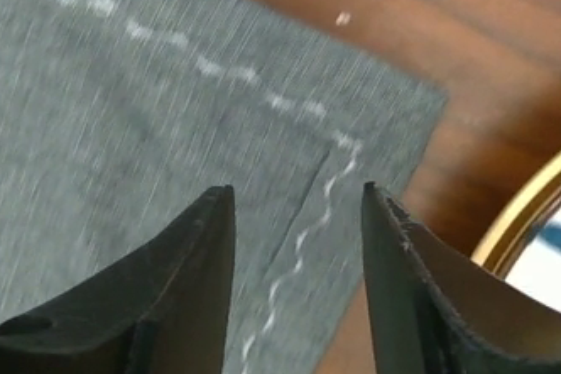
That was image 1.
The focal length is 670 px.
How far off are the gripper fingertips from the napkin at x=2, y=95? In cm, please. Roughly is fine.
11
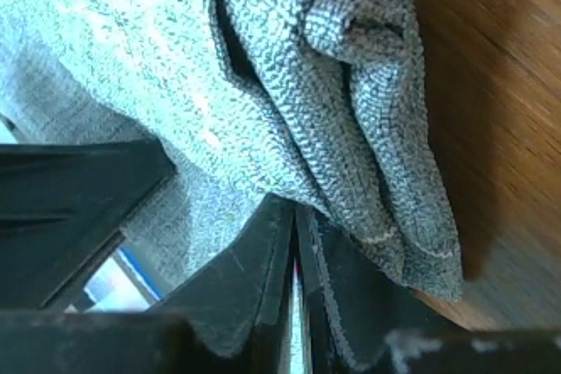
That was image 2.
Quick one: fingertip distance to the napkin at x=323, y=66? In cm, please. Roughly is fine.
6
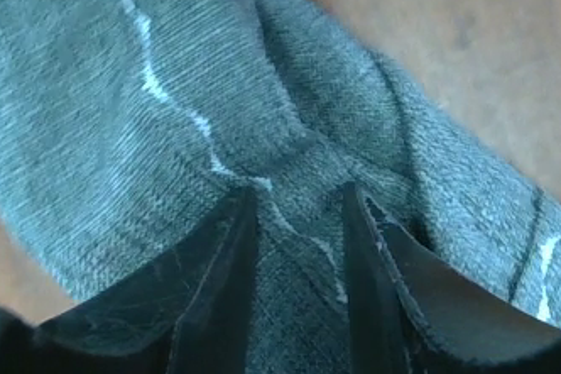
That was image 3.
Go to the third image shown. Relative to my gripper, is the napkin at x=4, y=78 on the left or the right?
left
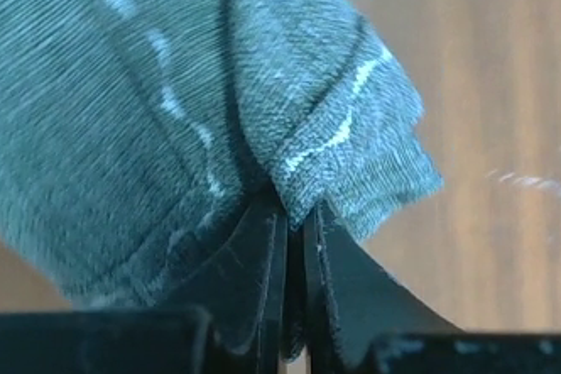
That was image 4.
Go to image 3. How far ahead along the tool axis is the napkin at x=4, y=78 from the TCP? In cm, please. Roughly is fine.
1
